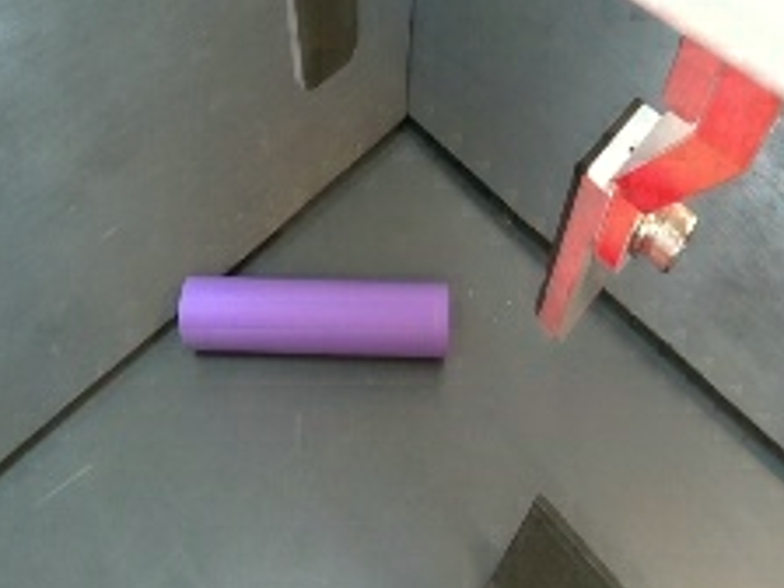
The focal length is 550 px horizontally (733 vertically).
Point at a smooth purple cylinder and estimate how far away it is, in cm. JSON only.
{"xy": [229, 316], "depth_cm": 30.4}
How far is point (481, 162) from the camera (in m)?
0.378
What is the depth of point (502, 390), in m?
0.315
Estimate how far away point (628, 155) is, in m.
0.118
